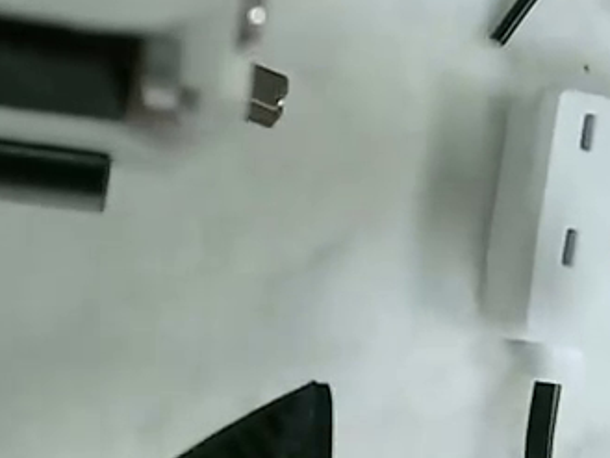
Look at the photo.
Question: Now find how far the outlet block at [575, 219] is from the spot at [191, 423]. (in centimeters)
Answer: 7.8

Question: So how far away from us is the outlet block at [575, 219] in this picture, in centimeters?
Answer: 14.6

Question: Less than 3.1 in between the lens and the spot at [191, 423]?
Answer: No.

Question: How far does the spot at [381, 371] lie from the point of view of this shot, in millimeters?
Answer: 161

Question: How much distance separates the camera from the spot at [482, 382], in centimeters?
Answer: 16.5

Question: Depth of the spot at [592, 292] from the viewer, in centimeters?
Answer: 14.8

